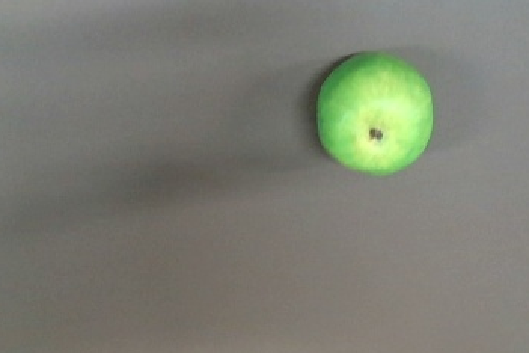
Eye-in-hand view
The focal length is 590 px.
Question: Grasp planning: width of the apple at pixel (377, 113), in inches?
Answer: 3.0 inches

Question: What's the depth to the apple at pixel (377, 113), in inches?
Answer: 14.5 inches

